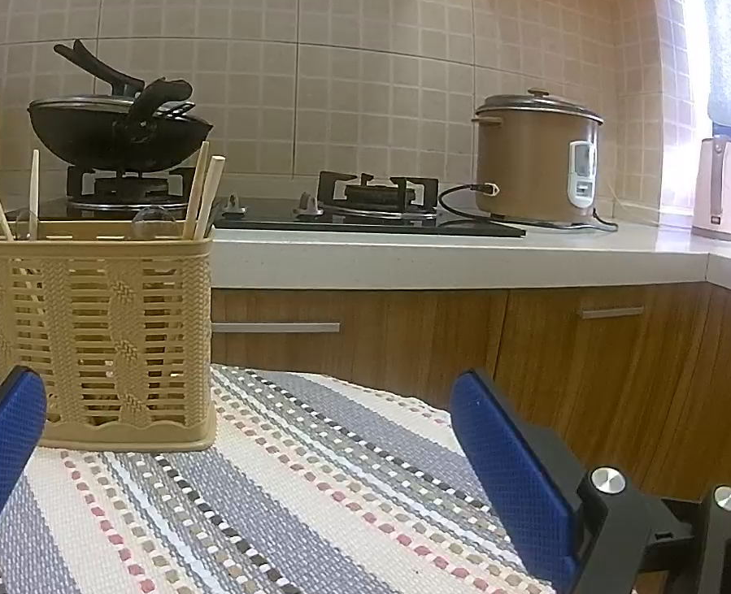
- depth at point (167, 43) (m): 0.91
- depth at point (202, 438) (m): 0.32
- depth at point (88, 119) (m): 0.58
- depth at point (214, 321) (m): 0.52
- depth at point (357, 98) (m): 1.07
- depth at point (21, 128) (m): 0.85
